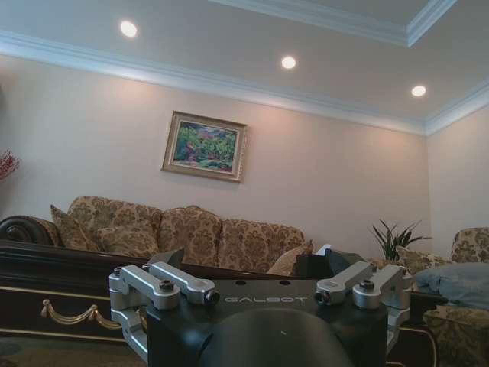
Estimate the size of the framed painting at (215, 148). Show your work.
Physical size ~ 81.3 cm
Endpoints: (168, 140), (244, 153)
Apparent size = sqrt((244 - 168)**2 + (153 - 140)**2) = 77 px
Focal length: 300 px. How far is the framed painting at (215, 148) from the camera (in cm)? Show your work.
Depth = focal length * physical size / apparent size = 300 * 81.3 / 77 = 316.8 cm
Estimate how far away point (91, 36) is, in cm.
300.3
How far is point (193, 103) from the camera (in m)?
3.304
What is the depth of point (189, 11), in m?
2.567
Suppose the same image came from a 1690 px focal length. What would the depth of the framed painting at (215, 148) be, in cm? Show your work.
Depth = focal length * physical size / apparent size = 1690 * 81.3 / 77 = 1784.4 cm
